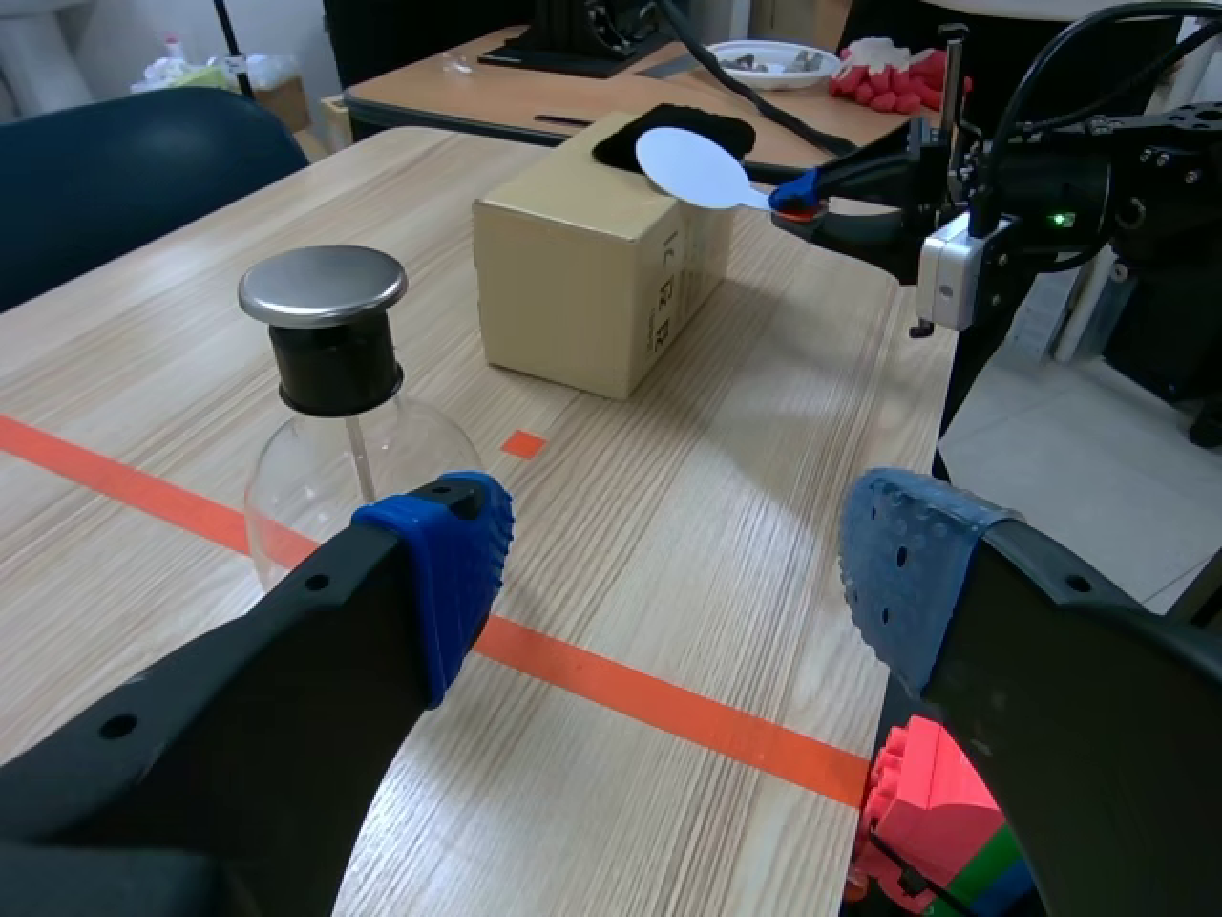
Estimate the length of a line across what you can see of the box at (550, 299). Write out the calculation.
Physical span ≈ 14.1 cm
Opposite edges: (489, 362), (657, 191)
Span in the image = √((657 − 489)² + (362 − 191)²) = 240 px
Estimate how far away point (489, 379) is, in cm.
45.4
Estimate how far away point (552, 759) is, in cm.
27.6
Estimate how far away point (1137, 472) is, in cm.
155.3
